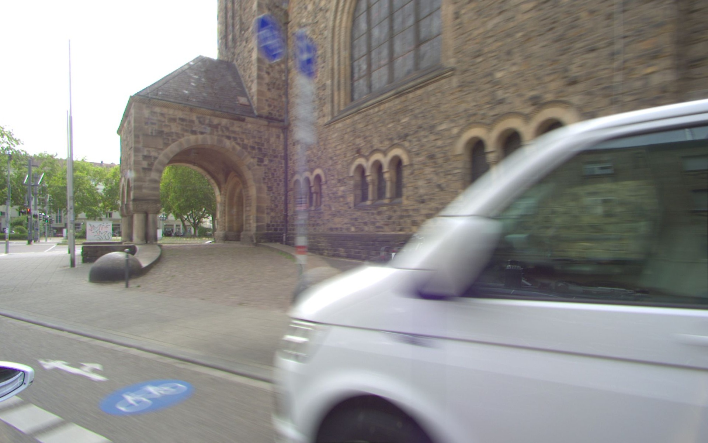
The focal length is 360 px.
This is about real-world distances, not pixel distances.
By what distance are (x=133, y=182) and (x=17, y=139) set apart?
90943mm

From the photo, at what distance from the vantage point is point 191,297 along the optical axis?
7.88m

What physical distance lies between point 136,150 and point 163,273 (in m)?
7.45

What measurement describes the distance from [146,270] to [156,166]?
677cm

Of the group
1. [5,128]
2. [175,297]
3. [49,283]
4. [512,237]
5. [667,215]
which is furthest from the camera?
[5,128]

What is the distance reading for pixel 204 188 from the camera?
63.8m

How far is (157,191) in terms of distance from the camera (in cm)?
1589

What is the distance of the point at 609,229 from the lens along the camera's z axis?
1.22 metres

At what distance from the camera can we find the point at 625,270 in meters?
2.49

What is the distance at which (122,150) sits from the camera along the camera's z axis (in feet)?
67.1

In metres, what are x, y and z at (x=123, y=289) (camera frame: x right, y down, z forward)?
(-5.58, 1.41, 8.76)

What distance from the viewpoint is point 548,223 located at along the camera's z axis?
136 centimetres

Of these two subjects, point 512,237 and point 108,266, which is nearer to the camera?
point 512,237

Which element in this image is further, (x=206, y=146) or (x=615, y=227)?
(x=206, y=146)

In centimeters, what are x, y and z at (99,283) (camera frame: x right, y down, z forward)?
(-673, 140, 954)

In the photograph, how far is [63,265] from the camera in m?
13.5

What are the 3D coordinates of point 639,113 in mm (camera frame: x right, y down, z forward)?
(941, -364, 1195)

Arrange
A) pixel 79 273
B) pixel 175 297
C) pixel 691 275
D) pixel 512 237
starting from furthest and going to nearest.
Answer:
pixel 79 273, pixel 175 297, pixel 691 275, pixel 512 237

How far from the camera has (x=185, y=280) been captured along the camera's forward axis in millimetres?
9785

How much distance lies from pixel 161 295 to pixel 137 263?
3.07 m

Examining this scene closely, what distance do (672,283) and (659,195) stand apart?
2.14 feet

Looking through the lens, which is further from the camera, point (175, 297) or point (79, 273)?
point (79, 273)

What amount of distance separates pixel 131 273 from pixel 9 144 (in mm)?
98733
